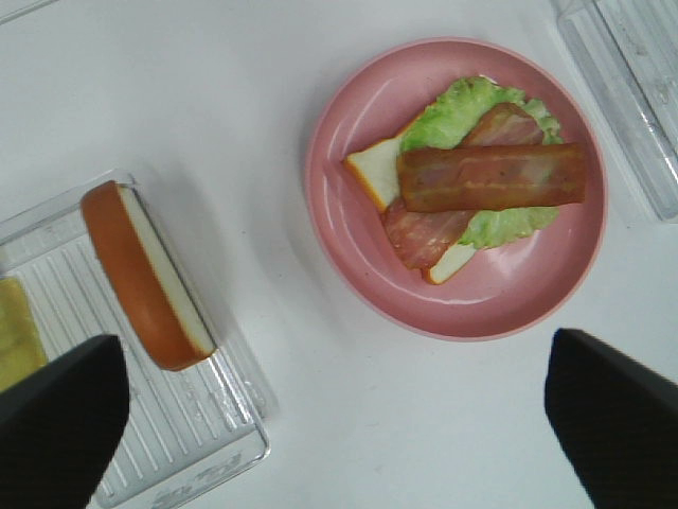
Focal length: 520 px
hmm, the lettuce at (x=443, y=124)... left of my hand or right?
Right
